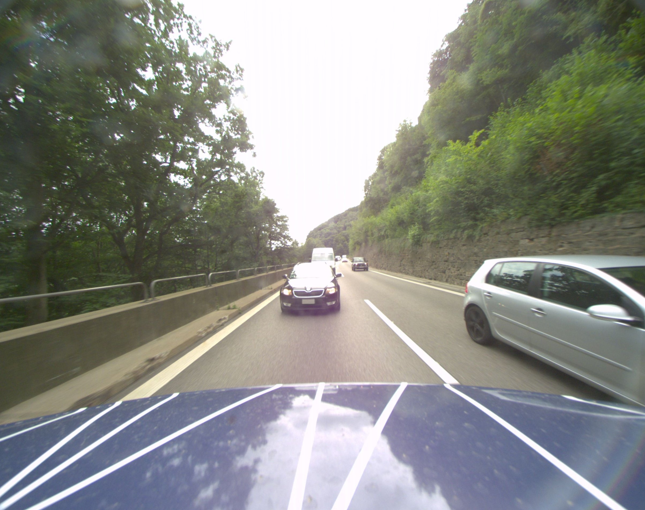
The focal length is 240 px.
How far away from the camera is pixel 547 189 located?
7.37 meters

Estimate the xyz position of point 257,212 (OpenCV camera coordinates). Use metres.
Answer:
(-7.22, -4.69, 27.23)

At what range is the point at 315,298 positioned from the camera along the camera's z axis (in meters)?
7.81

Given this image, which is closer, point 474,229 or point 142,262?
point 474,229

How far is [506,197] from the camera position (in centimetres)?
919

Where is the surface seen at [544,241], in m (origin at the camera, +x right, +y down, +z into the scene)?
(6.55, -0.40, 7.17)

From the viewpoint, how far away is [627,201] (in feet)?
17.9

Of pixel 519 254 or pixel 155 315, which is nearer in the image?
pixel 155 315

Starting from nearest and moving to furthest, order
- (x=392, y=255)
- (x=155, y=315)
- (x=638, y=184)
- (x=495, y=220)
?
(x=155, y=315) → (x=638, y=184) → (x=495, y=220) → (x=392, y=255)

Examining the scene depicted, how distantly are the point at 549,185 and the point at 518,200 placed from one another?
1.36 meters

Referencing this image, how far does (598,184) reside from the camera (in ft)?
19.4

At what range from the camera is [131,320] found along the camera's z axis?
4.13m

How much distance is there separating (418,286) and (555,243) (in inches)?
259

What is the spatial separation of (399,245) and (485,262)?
1258 centimetres

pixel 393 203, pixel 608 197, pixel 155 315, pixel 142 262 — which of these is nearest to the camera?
pixel 155 315

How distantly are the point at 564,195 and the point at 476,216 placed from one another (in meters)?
4.31

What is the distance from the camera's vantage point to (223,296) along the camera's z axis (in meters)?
7.86

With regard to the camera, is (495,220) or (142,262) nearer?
(495,220)

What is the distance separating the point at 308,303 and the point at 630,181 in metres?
7.83

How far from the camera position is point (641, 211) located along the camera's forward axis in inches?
200

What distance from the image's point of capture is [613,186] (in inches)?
227

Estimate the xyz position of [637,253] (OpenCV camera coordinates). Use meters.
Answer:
(6.45, -0.03, 4.98)

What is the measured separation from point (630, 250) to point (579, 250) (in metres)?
1.07
